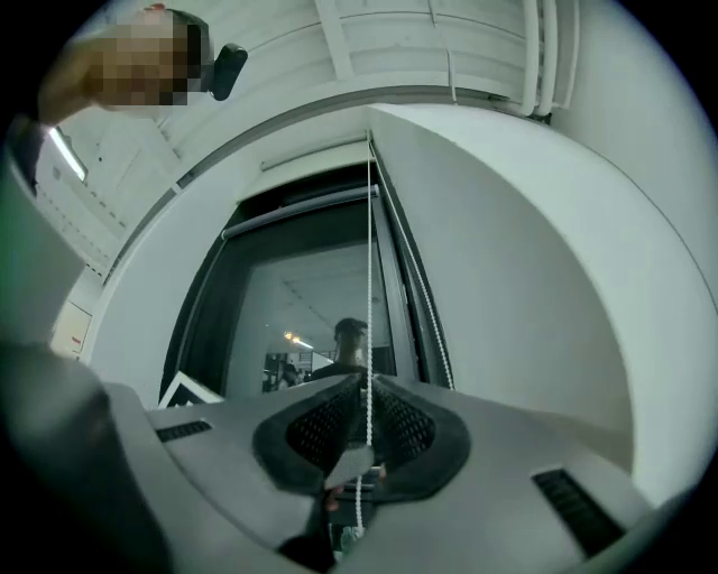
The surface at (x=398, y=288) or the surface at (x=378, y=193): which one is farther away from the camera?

surface at (x=378, y=193)

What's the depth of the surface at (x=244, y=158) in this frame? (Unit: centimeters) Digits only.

76.1

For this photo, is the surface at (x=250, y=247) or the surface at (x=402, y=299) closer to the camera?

surface at (x=402, y=299)

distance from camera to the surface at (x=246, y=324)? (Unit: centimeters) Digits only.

42.2

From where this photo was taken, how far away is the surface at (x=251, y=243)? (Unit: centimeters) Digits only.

58.1

